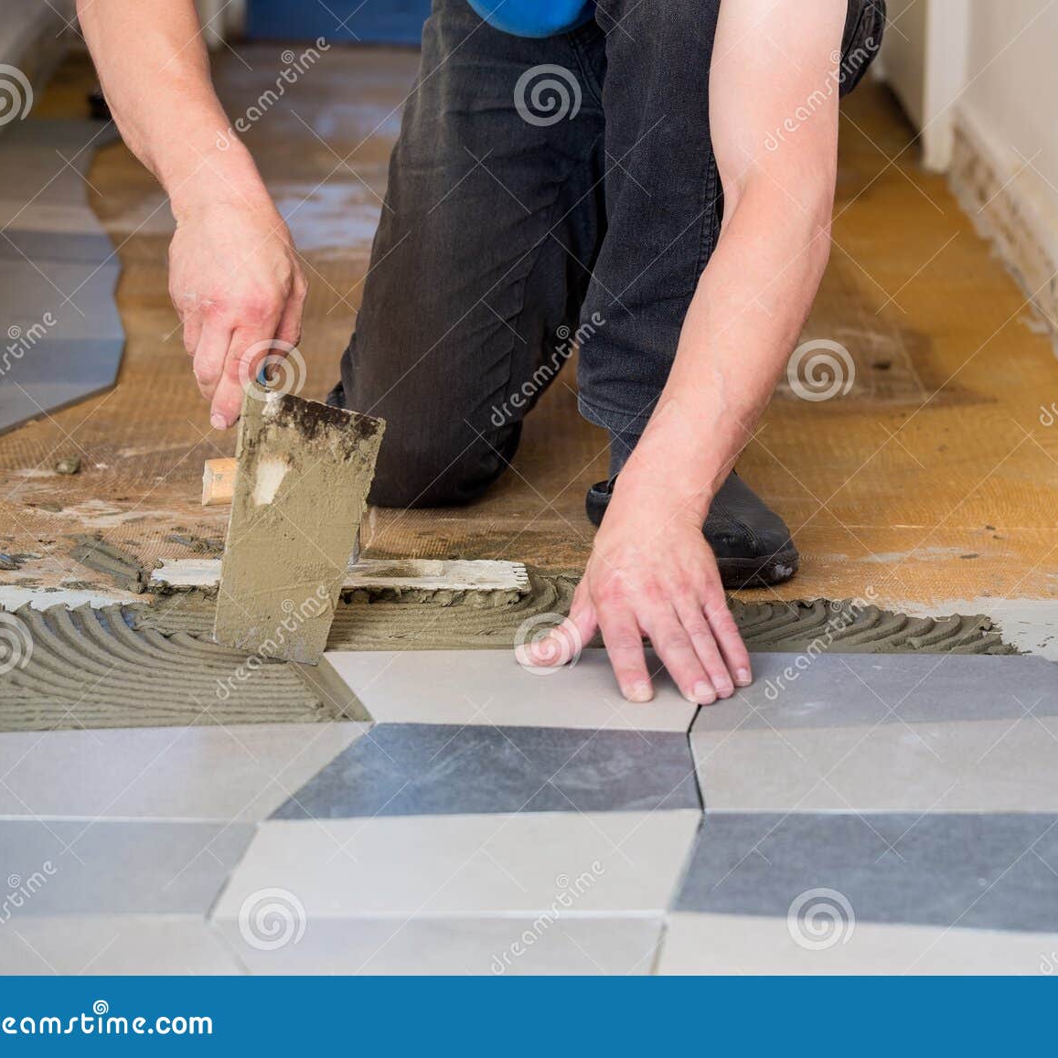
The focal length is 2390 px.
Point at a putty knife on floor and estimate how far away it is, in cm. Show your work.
Position in the image: (293, 521)
Endpoints: (267, 656), (314, 401)
Apparent size = sqrt((314 - 267)^2 + (656 - 401)^2) = 259 px
Physical size ≈ 14.3 cm
Depth = focal length * physical size / apparent size = 2390 * 14.3 / 259 = 132.0 cm
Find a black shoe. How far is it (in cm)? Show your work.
Position in the image: (732, 534)
Endpoints: (594, 486), (801, 560)
Apparent size = sqrt((801 - 594)^2 + (560 - 486)^2) = 220 px
Physical size ≈ 13.8 cm
Depth = focal length * physical size / apparent size = 2390 * 13.8 / 220 = 149.9 cm
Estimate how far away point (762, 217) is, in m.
1.312
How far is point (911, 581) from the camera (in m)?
1.518
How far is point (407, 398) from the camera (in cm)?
166.6
